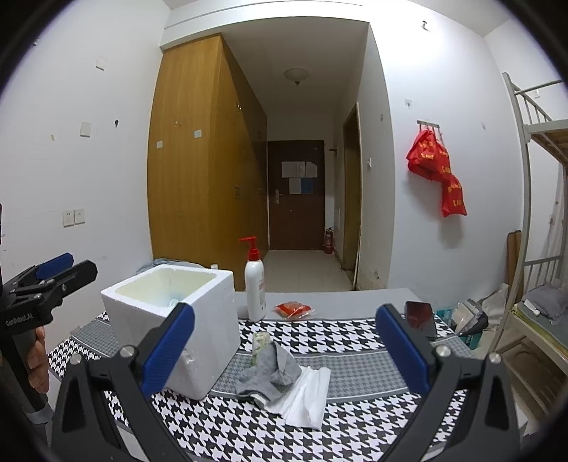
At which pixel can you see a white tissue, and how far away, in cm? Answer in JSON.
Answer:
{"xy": [307, 398], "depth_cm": 25.6}

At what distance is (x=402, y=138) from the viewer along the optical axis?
1.181 metres

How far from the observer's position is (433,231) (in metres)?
1.281

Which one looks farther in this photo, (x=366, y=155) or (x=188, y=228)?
(x=366, y=155)

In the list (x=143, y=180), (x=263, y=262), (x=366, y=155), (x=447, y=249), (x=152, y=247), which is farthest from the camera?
(x=263, y=262)

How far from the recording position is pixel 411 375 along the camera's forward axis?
6.5 cm

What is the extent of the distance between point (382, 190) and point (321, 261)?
6.964 feet

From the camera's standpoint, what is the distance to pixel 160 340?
74 mm

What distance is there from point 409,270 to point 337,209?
7.461 feet

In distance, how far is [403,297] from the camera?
0.575m

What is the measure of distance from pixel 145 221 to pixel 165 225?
7.33 inches

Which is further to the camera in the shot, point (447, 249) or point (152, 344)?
point (447, 249)

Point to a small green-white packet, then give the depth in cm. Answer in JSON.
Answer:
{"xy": [260, 343], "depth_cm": 33.0}

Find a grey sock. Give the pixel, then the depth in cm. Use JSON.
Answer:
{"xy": [272, 372], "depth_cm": 29.6}

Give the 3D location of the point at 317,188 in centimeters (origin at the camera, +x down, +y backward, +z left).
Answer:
(-97.7, -389.3, -61.0)

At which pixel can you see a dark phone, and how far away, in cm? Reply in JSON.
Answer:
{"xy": [421, 316], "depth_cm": 43.5}

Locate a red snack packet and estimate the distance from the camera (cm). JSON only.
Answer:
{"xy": [292, 309], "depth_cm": 51.1}

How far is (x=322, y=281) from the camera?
8.658 feet

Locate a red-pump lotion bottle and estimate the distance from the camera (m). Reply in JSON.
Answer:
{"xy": [254, 284], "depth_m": 0.478}

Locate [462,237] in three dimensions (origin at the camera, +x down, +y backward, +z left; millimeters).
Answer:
(-32, -1262, -1363)

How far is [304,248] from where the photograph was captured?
414.0 cm

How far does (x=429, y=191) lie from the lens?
122.9 centimetres

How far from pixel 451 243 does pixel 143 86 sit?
8.977ft
